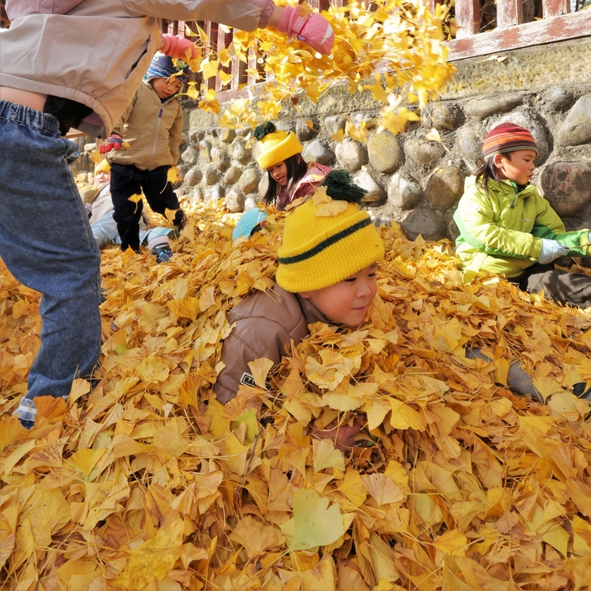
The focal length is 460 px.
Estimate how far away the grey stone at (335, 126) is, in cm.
323.8
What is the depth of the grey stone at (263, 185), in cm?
380.5
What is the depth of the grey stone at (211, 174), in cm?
432.4
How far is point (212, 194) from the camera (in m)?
4.309
